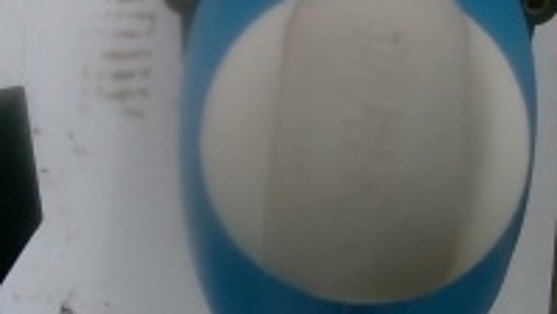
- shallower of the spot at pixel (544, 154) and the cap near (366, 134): cap near (366, 134)
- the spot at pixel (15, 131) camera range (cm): 10.3
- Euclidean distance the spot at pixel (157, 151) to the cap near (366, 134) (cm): 29.4
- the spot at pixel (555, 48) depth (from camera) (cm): 32.2
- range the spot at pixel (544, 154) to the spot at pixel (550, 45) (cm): 5.8
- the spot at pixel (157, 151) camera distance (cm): 33.9
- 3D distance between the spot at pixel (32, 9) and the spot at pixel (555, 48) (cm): 29.3
